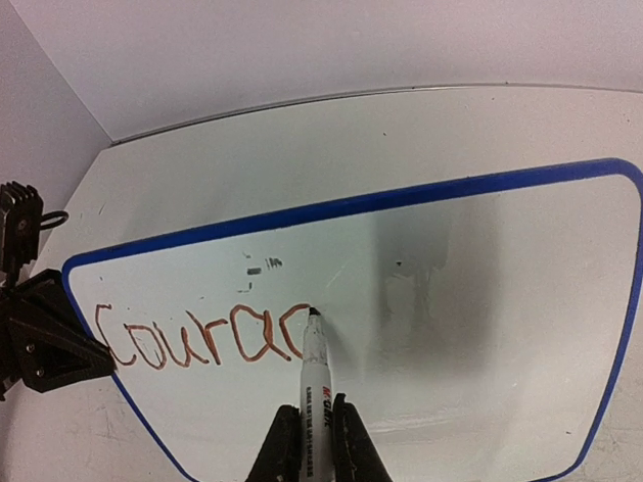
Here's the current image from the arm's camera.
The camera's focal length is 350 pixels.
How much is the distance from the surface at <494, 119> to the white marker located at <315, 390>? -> Around 43.8 cm.
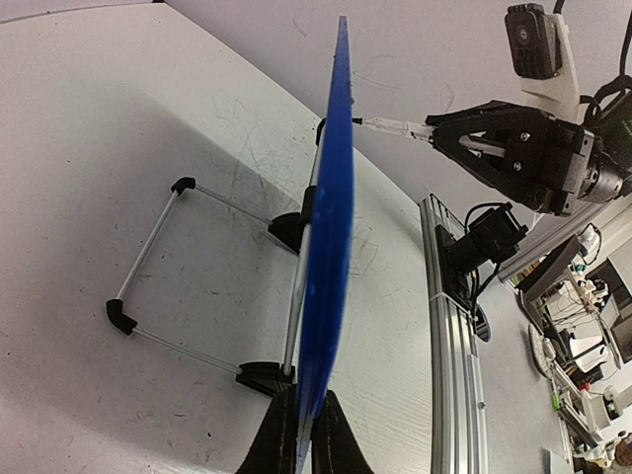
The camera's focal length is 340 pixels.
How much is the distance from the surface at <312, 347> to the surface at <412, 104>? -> Around 63.9 cm.
